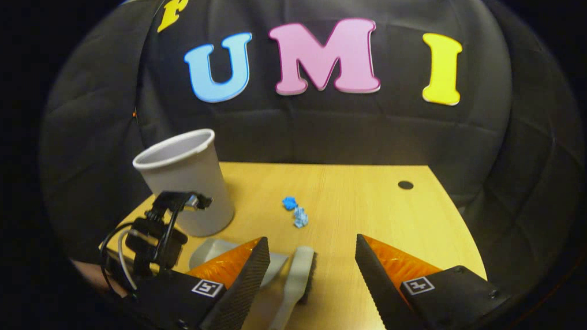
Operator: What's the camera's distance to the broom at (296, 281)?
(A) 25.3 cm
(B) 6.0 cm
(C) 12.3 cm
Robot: A
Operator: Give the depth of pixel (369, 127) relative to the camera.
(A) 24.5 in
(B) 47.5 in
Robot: A
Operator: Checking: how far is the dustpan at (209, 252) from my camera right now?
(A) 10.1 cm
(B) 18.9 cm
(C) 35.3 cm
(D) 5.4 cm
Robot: C
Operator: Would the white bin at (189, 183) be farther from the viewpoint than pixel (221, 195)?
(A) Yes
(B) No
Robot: B
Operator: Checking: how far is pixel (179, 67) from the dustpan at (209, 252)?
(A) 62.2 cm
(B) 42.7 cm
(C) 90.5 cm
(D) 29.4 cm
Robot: C
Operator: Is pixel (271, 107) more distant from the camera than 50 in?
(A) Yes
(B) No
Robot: B
